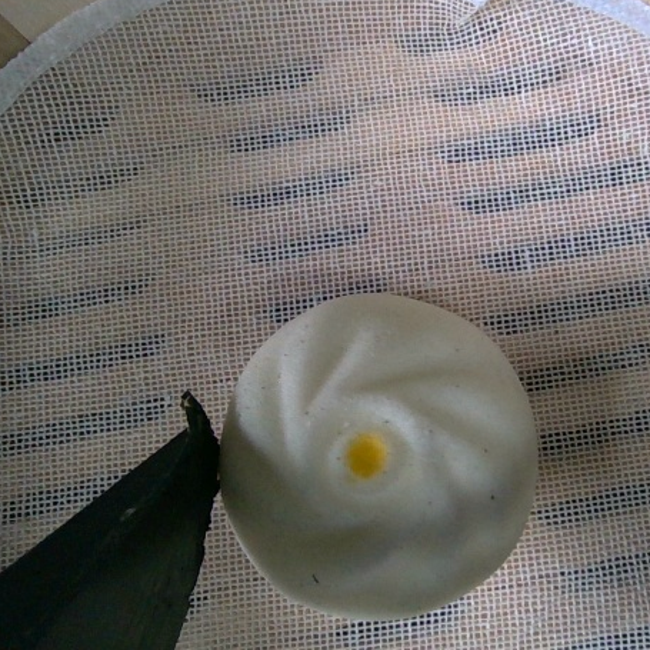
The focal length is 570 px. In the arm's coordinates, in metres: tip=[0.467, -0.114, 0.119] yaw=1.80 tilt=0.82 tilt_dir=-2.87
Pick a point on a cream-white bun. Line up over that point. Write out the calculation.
Cream-white bun: pixel (380, 449)
Where the gripper would land: (447, 435)
Gap right in the image ≈ -0.011 m
Gap up in the image ≈ -0.005 m
Image right, in the arm's axes = (cos(yaw), sin(yaw)) = (cos(1.80), sin(1.80)) = (-0.227, 0.974)
Image up, in the arm's axes = (-sin(yaw), cos(yaw)) = (-0.974, -0.227)
Move = gap right × image right + gap up × image up = -0.011 × (-0.227, 0.974) + (-0.005) × (-0.974, -0.227) = (0.007, -0.010) m
Goal = tip + move = (0.467, -0.114) + (0.007, -0.010) = (0.474, -0.124) m
Length of the move = √(0.007² + (-0.010)²) = 0.012 m
Lined up to begin with (within 0.02 m)? 0.012 < 0.02, so yes
